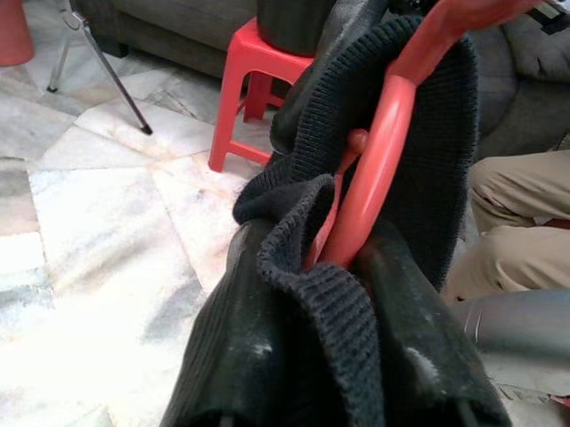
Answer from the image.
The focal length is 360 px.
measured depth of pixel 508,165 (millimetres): 821
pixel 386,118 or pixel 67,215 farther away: pixel 67,215
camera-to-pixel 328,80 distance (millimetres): 90
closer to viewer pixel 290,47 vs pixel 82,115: pixel 290,47
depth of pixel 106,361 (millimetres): 769
